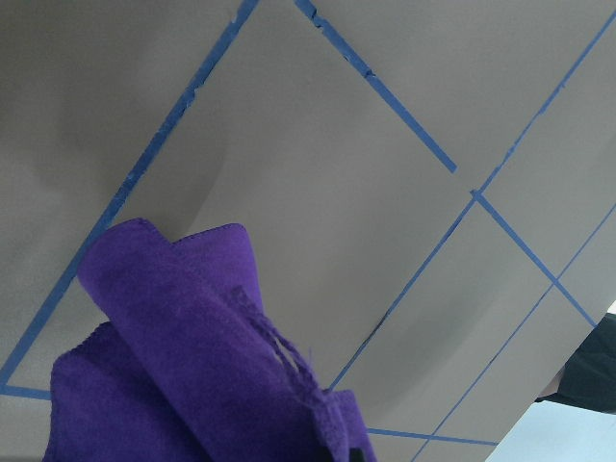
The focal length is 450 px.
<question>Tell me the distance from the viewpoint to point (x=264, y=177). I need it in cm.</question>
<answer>That's 40.8 cm.</answer>
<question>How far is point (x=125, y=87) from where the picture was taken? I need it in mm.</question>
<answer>Estimated at 313 mm.</answer>
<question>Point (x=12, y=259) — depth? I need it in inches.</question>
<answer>It's roughly 12.8 in from the lens.</answer>
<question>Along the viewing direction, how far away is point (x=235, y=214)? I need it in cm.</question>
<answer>It's roughly 41.1 cm from the lens.</answer>
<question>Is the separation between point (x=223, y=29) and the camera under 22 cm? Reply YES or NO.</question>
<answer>NO</answer>
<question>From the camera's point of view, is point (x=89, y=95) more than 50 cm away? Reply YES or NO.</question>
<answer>NO</answer>
